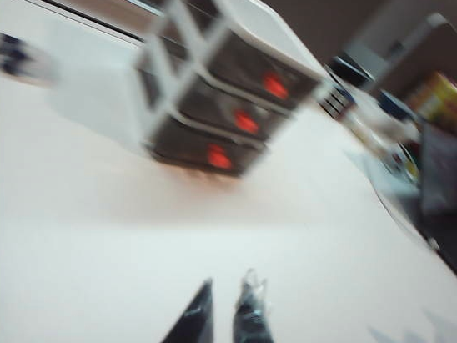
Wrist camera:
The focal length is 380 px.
[request] Side of the drawer at 206,104 with respect to the end effector: left or right?
[reply] left
[request] Distance from the jaw tips to the drawer at 206,104 along the approach axis? [millimetres] Roughly is fine. Number only.
[reply] 277
